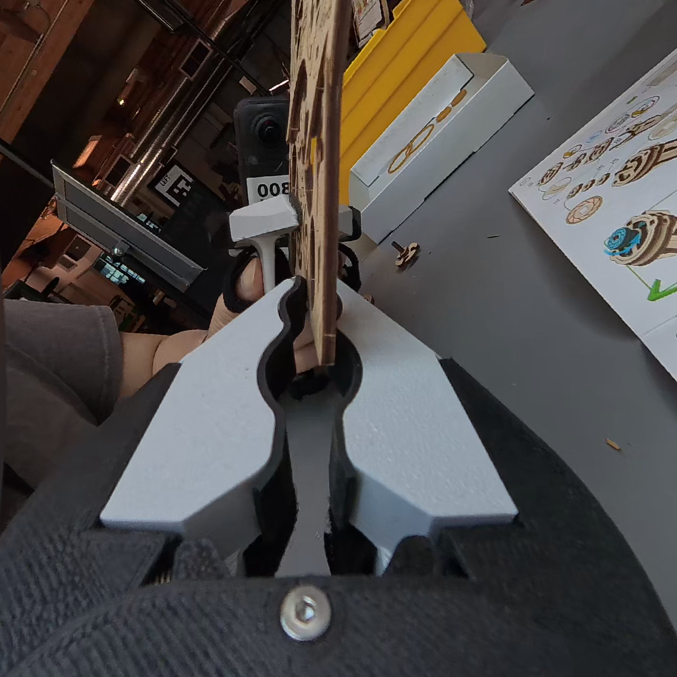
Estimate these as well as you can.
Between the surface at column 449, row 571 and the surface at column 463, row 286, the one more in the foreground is the surface at column 449, row 571.
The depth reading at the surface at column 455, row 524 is seven centimetres.
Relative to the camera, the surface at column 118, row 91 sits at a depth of four hundred fifty-five centimetres.
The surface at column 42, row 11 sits three hundred eighty-seven centimetres from the camera.
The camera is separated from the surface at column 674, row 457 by twelve centimetres.
